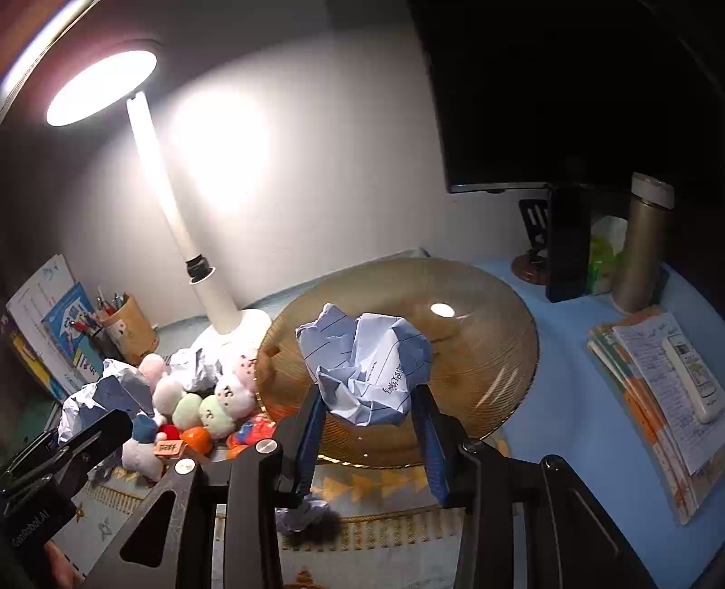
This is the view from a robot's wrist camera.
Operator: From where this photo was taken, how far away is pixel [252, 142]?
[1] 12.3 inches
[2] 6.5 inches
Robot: [1]
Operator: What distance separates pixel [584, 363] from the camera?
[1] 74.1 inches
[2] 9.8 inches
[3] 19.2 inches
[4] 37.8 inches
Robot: [2]
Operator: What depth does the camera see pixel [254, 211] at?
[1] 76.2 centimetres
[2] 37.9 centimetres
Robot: [2]
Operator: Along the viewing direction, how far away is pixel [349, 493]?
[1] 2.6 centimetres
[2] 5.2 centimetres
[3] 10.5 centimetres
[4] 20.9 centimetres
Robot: [4]
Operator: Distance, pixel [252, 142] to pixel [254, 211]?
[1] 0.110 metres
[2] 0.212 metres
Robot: [1]
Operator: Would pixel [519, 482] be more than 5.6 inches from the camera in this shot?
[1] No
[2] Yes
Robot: [1]
